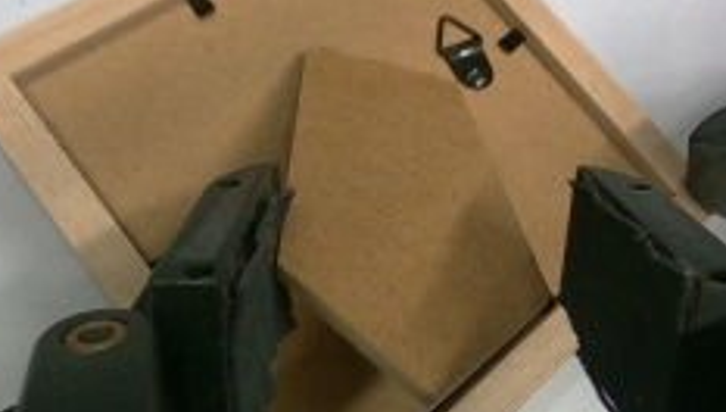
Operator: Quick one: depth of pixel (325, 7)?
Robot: Approximately 15.5 centimetres.
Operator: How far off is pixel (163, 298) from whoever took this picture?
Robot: Approximately 7.1 centimetres.
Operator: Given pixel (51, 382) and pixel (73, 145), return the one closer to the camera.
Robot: Pixel (51, 382).
